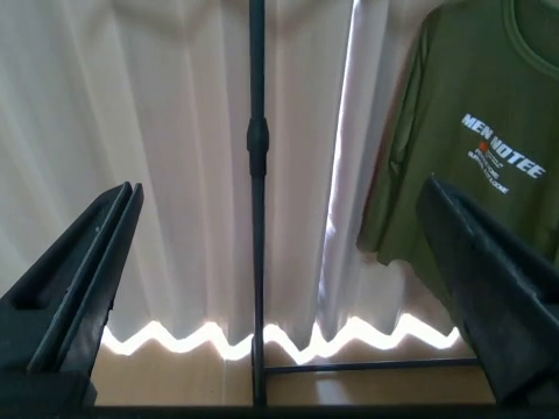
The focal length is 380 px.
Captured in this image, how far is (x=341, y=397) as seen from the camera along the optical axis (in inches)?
42.00

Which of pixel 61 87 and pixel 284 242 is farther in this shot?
pixel 284 242

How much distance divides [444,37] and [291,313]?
0.799m

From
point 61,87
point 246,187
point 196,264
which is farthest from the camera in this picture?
point 196,264

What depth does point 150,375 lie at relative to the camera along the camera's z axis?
1.099m

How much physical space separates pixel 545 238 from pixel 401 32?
15.60 inches

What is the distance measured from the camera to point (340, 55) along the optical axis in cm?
64.3

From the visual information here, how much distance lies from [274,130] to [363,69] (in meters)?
0.212

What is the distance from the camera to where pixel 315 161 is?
78.8 cm

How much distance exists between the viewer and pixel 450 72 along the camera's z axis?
0.618 m

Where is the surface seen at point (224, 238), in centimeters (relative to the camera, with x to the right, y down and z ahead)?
(-13.5, 6.7, 90.4)

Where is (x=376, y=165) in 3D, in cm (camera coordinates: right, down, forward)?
(19.6, -9.0, 79.8)

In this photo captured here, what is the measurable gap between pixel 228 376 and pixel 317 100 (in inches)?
32.53

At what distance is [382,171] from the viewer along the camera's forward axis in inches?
30.85

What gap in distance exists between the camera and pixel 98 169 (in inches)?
31.29

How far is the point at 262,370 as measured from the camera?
0.965 metres

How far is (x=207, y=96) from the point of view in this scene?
689 millimetres

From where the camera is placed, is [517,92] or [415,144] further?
[415,144]

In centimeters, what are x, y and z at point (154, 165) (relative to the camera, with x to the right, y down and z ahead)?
(-26.0, -9.1, 76.7)

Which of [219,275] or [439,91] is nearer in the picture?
[439,91]

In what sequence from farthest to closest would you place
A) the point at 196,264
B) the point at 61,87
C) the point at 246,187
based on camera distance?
the point at 196,264, the point at 246,187, the point at 61,87

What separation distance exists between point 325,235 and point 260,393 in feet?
1.543

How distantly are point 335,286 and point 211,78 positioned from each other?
2.061 feet
